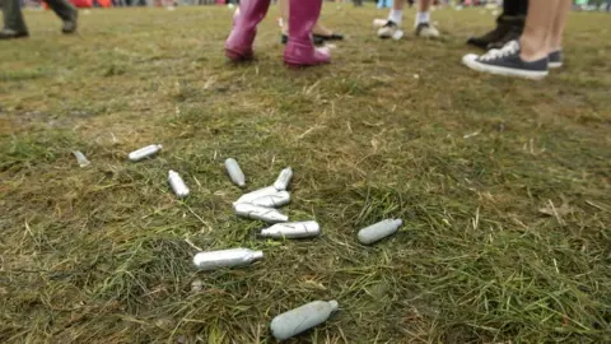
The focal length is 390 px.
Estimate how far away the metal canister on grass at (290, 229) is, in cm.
43.3
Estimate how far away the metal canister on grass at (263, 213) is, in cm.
46.0
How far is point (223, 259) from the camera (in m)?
0.387
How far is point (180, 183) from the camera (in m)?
0.512
